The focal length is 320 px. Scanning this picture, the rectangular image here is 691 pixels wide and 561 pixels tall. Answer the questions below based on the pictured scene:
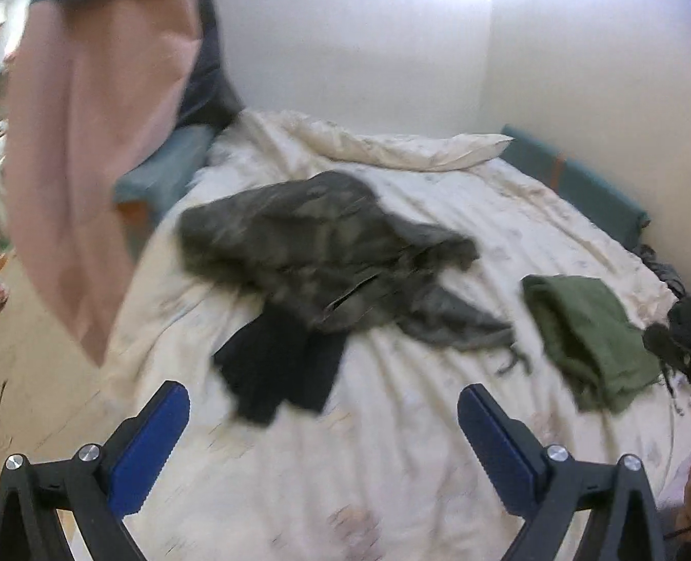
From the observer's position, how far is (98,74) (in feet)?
1.229

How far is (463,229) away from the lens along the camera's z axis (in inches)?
28.40

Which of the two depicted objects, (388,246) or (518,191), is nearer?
(388,246)

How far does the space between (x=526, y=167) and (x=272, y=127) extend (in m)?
1.083

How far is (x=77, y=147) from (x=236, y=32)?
1.077m

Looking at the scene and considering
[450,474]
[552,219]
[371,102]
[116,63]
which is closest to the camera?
[450,474]

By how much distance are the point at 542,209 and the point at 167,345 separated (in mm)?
1112

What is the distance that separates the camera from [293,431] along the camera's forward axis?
12.90 inches

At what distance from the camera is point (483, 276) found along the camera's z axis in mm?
590

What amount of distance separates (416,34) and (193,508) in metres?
1.885

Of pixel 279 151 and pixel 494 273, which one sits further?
pixel 279 151

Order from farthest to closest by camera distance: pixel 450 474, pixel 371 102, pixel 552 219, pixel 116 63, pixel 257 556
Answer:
pixel 371 102 > pixel 552 219 > pixel 116 63 > pixel 450 474 > pixel 257 556

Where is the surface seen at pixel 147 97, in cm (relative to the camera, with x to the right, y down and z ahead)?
(-35.8, -35.0, 43.2)

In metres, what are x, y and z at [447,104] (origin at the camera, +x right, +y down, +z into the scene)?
(0.587, -0.986, 1.511)

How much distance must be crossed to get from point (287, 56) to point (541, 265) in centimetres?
135.6

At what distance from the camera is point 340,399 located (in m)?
0.371

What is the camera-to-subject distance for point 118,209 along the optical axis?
14.55 inches

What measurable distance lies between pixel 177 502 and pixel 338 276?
37.1 centimetres

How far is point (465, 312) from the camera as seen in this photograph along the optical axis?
496 millimetres

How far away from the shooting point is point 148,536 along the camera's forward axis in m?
0.181

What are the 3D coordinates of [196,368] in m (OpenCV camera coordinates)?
(-0.184, 0.109, 0.351)

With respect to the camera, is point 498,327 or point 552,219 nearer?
point 498,327

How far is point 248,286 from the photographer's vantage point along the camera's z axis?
48.5 centimetres
